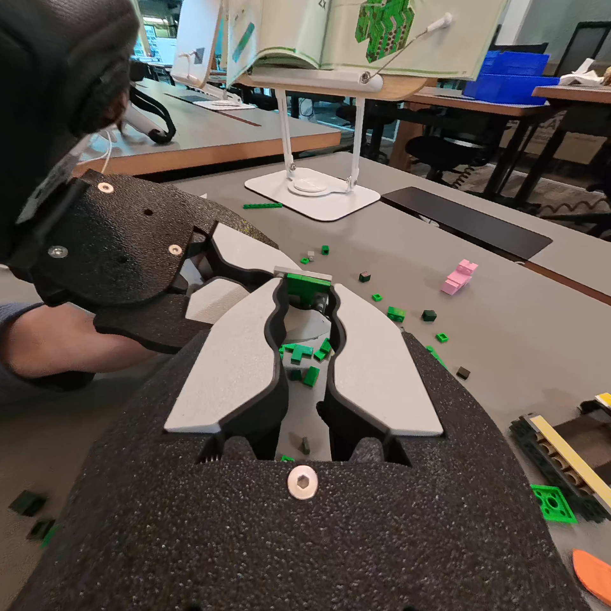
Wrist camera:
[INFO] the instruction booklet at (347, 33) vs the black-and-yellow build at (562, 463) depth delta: 0.166 metres
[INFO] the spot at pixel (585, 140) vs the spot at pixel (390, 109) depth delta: 0.885 metres
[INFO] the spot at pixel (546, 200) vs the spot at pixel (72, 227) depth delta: 2.288 metres
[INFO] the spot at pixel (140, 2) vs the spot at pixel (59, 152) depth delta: 4.305 metres
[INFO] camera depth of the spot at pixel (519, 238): 0.377 metres
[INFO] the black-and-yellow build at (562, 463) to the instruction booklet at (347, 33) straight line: 0.470 metres
